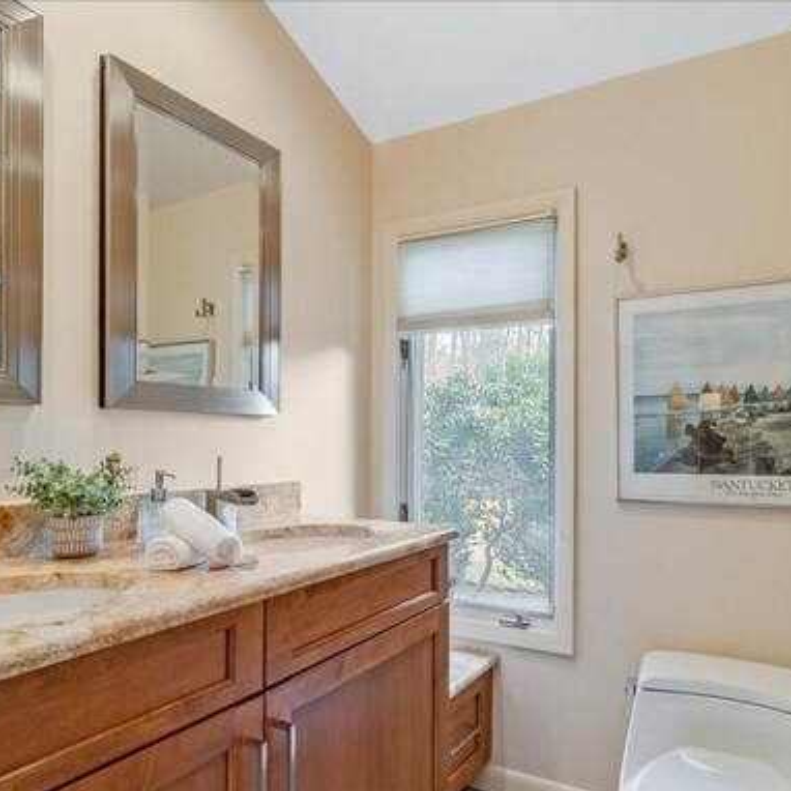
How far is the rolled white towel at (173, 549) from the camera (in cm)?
108.2
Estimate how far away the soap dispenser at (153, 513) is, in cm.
136.0
